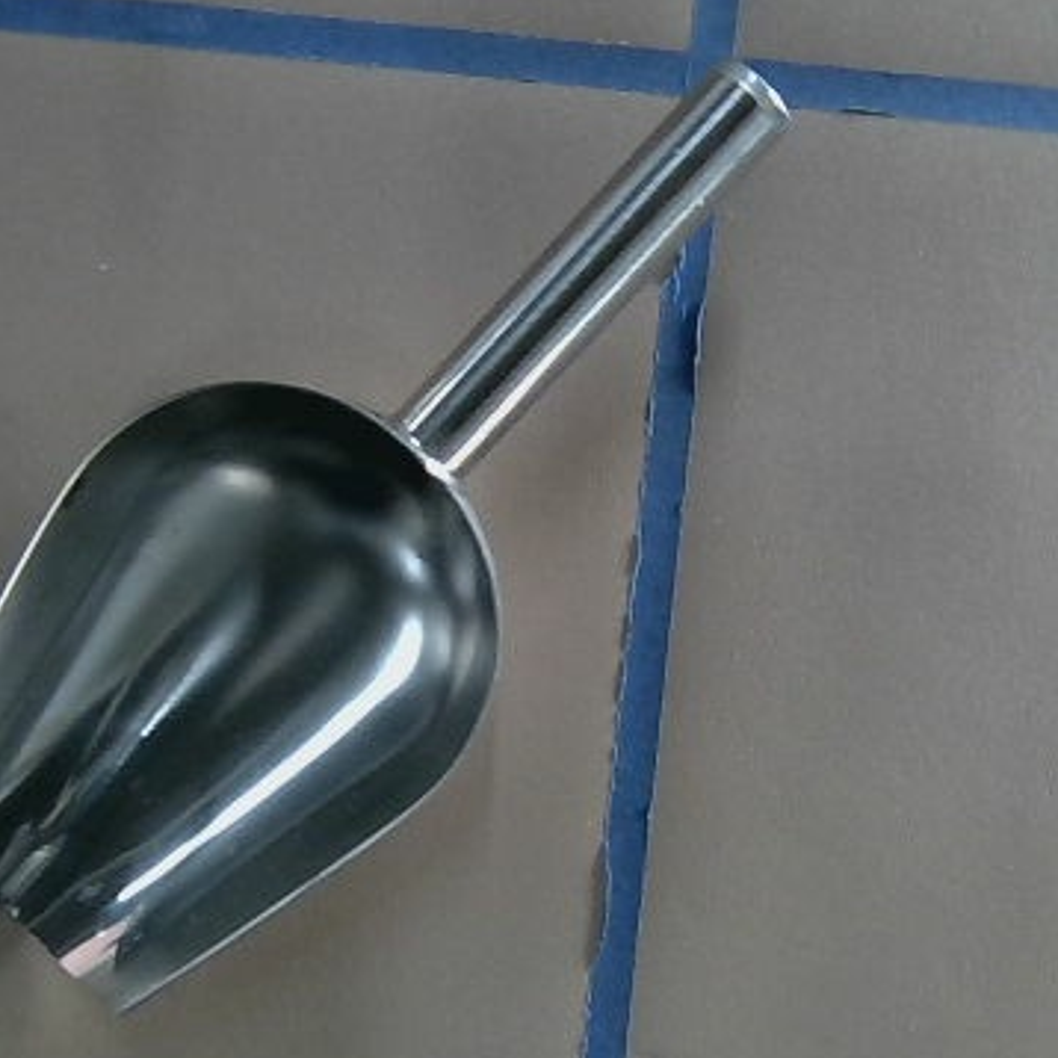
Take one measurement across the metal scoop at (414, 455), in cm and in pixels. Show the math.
Actual size ~ 23.4 cm
Opposite edges: (4, 903), (759, 80)
Apparent size = sqrt((759 - 4)**2 + (903 - 80)**2) = 1117 px
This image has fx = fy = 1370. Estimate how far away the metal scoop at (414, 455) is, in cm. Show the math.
Depth = focal length * actual size / apparent size = 1370 * 23.4 / 1117 = 28.7 cm
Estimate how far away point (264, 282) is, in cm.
31.3
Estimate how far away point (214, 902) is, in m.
0.296
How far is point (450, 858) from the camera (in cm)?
31.7
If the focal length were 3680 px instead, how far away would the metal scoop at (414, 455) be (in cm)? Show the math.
Depth = focal length * actual size / apparent size = 3680 * 23.4 / 1117 = 77.1 cm
